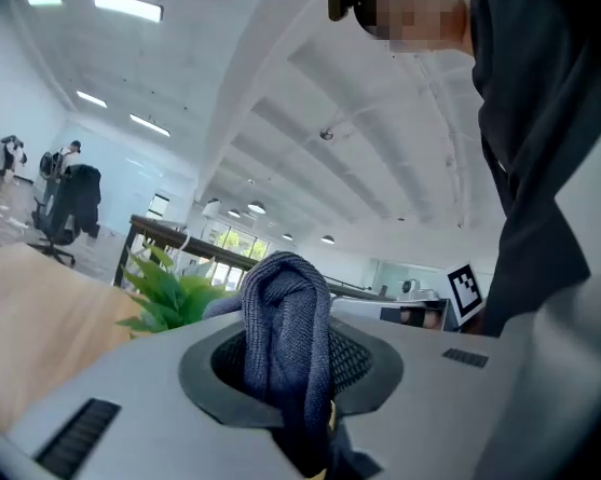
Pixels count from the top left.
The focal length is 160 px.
Between the spot at (180, 125) and the grey cloth at (288, 325), the object deeper in the scene is the spot at (180, 125).
From the viewpoint of this photo, the spot at (395, 145) is 2.4 m away.
Checking the spot at (309, 97) against the spot at (257, 169), the one with less depth is the spot at (309, 97).
Seen from the camera, the spot at (396, 121) lies at a depth of 2.0 m.
Judging by eye, the spot at (407, 108) is 1.7 m from the camera.
The 3D distance between the spot at (180, 125) and the grey cloth at (288, 325) comes to 5.1 m.
The distance from the camera to the spot at (436, 194) comes out to 3.1 m.
